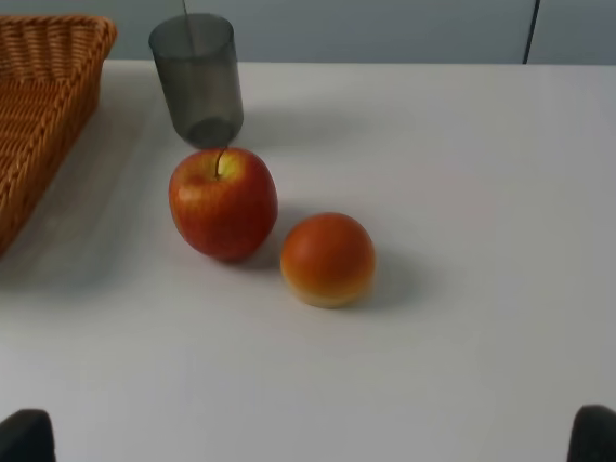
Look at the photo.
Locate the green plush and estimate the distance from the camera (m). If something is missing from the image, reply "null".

null

What's the distance from my viewpoint to the red apple? Reply in plain English. If something is missing from the image, reply "null".

From the lens, the red apple is about 0.453 m away.

